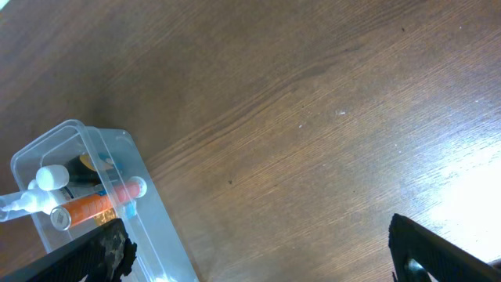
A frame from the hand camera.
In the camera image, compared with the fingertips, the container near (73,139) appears higher.
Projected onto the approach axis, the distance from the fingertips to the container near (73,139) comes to 0.242 metres.
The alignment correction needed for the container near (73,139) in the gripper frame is 0.241 metres to the left and 0.072 metres down.
